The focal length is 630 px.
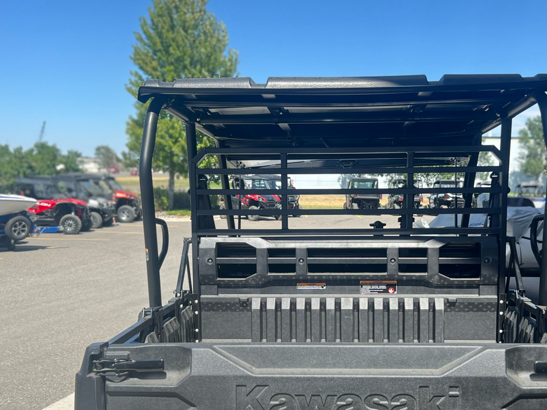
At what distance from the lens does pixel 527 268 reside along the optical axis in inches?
332

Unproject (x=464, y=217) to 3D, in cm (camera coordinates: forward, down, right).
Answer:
(397, 8, 123)

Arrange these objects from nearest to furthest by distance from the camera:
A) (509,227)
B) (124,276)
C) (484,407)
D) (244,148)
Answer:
(484,407)
(244,148)
(509,227)
(124,276)

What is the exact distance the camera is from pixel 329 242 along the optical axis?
285 cm

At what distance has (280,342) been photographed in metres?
2.55

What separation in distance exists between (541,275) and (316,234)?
3.86ft

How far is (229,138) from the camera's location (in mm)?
3799

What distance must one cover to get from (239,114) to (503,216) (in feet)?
4.60

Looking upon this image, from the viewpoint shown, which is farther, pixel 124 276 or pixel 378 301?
pixel 124 276

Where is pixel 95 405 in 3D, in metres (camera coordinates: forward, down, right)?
(2.07, 0.66, -0.59)

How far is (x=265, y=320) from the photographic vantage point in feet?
8.66

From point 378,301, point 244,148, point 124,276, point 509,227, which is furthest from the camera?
point 124,276

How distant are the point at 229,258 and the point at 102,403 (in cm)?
99

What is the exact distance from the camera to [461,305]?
2.70 metres

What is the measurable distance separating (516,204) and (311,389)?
37.0ft

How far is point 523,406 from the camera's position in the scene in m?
1.94

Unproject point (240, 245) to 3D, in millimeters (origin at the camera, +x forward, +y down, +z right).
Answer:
(2936, 193, -150)

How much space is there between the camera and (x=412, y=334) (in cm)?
262

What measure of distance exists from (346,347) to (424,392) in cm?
30

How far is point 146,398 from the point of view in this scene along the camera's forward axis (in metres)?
2.08

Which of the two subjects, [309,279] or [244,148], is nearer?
[309,279]

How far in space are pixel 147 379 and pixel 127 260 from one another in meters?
12.9

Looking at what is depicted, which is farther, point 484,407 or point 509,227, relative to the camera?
point 509,227
